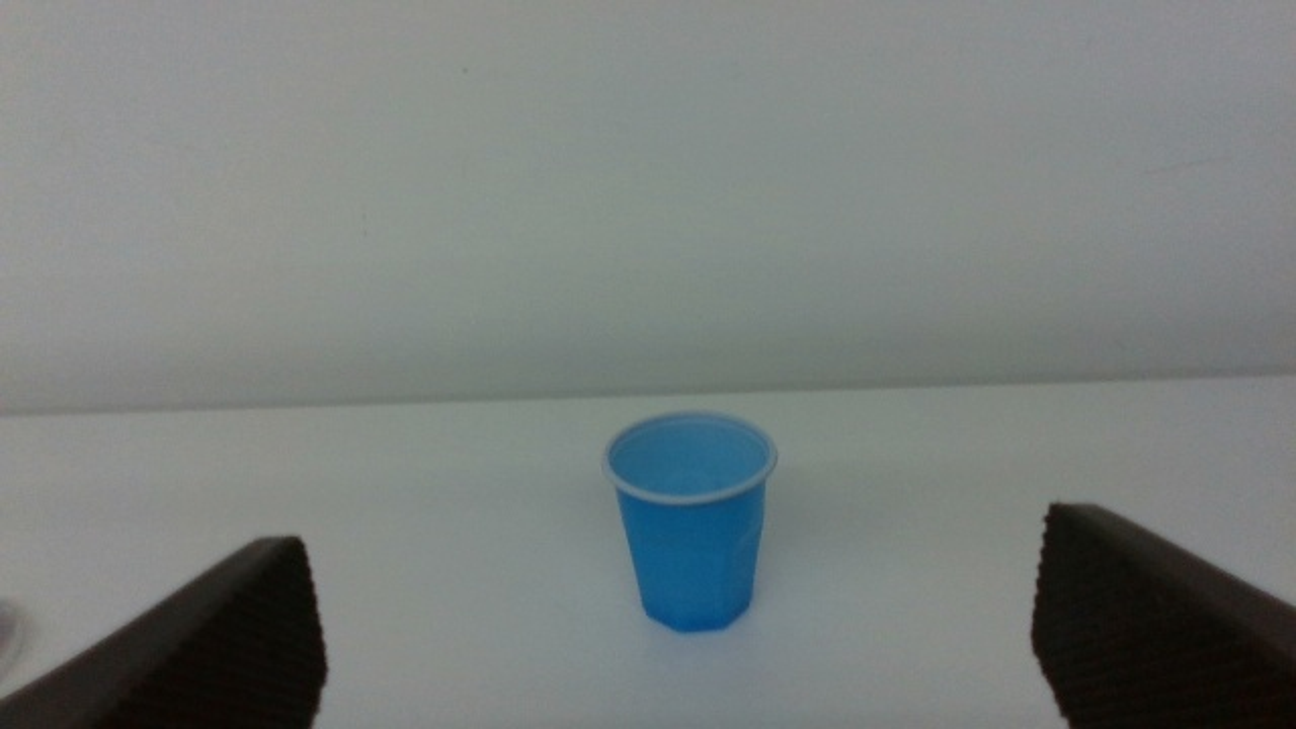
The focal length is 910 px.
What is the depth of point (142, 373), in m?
0.678
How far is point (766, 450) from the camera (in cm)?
36.3
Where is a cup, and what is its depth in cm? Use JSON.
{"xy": [689, 519], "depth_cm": 34.3}
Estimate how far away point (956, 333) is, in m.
0.632
